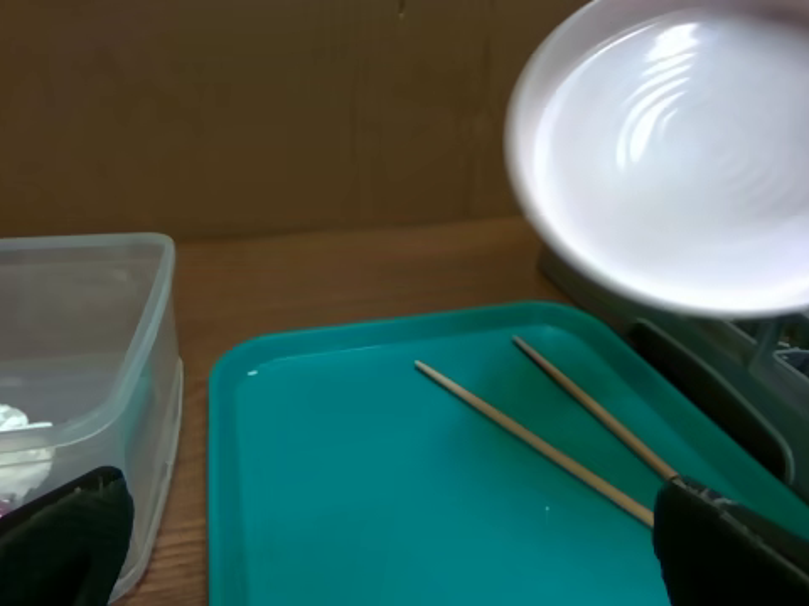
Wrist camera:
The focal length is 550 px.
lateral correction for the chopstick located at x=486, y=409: right
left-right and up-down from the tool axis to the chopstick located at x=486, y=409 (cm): 6.1 to the right, then 15.2 down
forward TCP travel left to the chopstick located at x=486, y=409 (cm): 22.8
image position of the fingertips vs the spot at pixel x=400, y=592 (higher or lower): higher
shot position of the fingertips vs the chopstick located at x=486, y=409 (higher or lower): lower
